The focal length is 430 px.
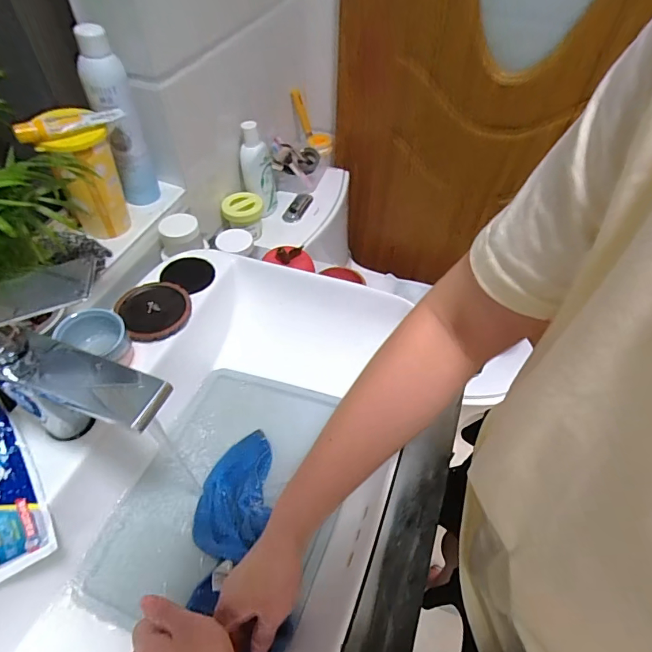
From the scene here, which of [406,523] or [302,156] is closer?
[406,523]

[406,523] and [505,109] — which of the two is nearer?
[406,523]

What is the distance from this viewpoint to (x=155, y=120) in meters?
0.701

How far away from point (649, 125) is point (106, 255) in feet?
2.171

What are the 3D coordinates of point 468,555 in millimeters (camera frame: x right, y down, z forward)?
(138, 222, 399)

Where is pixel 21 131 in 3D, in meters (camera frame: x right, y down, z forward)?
(-0.363, -0.231, 0.539)

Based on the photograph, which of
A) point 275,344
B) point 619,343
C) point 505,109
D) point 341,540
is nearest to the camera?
point 619,343

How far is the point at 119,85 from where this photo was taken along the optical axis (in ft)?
1.991

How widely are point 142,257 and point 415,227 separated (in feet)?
2.929

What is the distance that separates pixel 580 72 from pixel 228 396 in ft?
3.170

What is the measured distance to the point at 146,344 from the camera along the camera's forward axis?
0.535 metres

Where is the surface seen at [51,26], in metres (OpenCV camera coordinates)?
(-0.362, -0.396, 0.603)

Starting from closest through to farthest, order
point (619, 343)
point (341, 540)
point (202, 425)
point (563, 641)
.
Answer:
point (619, 343) < point (563, 641) < point (341, 540) < point (202, 425)

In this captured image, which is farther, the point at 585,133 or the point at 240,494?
the point at 240,494

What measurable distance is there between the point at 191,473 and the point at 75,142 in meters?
0.442

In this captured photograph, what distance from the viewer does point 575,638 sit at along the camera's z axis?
0.227 metres

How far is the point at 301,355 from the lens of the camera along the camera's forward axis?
25.43 inches

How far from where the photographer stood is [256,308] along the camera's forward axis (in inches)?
24.85

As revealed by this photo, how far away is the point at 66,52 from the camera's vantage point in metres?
0.626

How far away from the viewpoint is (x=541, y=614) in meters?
0.260

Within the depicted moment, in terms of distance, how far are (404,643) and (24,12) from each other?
869 mm

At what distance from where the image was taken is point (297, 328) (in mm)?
634

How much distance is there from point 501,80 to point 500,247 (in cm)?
86.5
